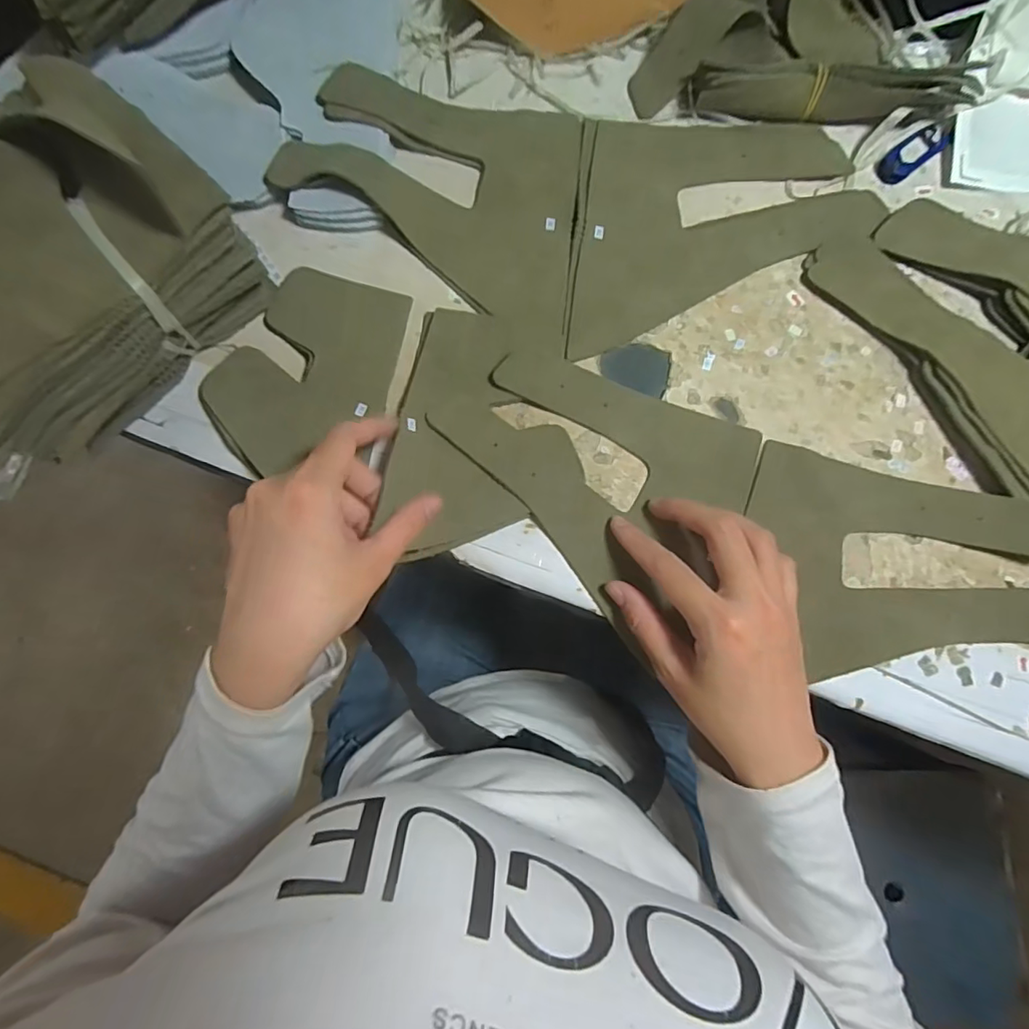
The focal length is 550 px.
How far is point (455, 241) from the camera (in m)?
0.321
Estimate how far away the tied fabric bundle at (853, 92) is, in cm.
33.4
